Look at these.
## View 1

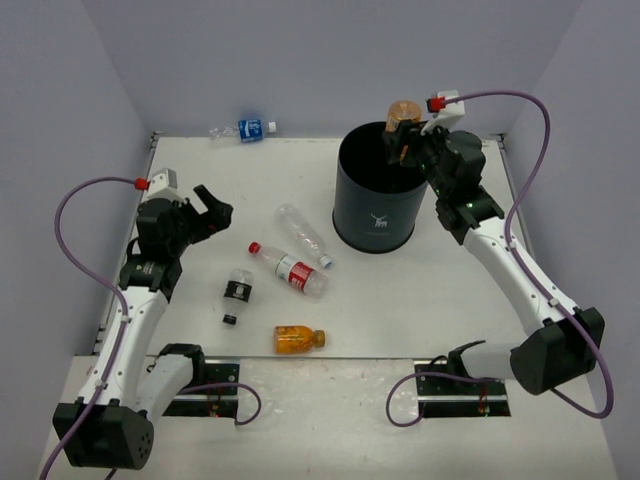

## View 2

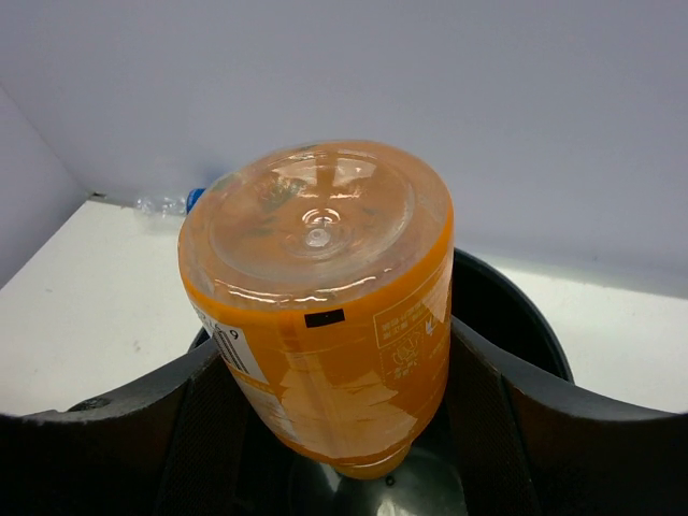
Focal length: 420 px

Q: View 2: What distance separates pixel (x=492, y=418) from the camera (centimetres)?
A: 9.4
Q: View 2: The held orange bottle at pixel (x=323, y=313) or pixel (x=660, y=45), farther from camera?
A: pixel (x=660, y=45)
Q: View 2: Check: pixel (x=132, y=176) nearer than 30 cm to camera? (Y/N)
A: N.
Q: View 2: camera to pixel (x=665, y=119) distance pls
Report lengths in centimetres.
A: 40.2
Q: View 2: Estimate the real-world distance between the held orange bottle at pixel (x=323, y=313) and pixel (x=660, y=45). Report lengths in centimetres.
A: 43.5
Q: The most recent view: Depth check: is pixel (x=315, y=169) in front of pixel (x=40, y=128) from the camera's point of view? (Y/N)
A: Y.
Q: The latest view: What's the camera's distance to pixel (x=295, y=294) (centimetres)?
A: 8.5
